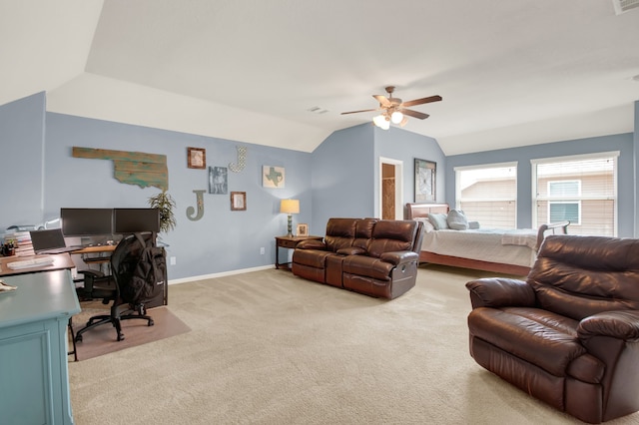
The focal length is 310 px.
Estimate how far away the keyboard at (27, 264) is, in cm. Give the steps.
Edge pixels: (7, 266), (54, 260)
Actual size ≈ 36.2 cm
Apparent size = √((54 − 7)² + (266 − 260)²) = 47 px
Distance = focal length × actual size / apparent size = 310 × 36.2 / 47 = 238.8 cm
